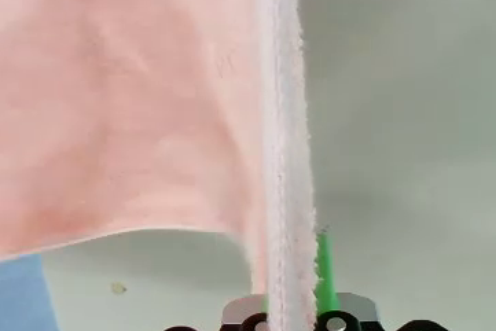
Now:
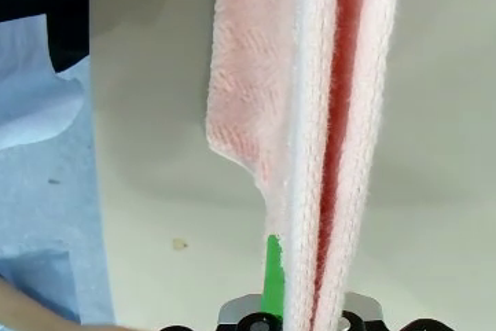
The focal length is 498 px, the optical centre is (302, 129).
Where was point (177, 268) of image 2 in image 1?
[119, 311]
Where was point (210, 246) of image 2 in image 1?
[148, 287]
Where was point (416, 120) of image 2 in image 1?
[341, 143]
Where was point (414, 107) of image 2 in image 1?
[336, 131]
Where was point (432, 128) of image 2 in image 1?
[358, 150]
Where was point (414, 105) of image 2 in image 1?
[336, 128]
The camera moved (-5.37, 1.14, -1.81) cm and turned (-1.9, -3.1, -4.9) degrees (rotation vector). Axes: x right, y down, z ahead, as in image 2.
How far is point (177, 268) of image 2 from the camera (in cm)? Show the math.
Same point in image 1: (119, 311)
Lens distortion: too large to triangulate
Estimated depth ≈ 57.3 cm
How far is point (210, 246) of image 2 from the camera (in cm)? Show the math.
Same point in image 1: (148, 287)
Lens distortion: too large to triangulate
Estimated depth ≈ 56.1 cm
